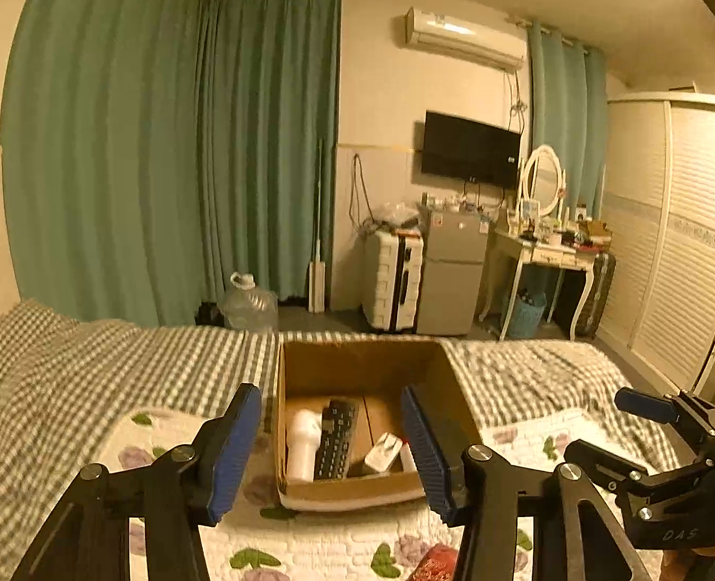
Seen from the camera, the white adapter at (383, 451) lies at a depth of 0.350 metres.
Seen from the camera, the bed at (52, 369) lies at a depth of 0.374 metres.
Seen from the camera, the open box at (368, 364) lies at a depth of 0.446 metres.
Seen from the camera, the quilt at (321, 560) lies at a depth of 0.257 metres.
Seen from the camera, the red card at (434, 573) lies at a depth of 0.247 metres.
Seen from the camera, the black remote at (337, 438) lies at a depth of 0.386 metres.
